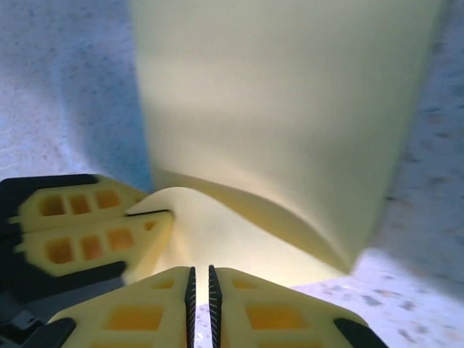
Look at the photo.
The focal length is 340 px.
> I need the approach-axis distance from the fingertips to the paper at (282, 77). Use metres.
0.034
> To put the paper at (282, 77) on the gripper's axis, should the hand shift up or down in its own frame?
up
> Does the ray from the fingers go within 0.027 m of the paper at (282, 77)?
No
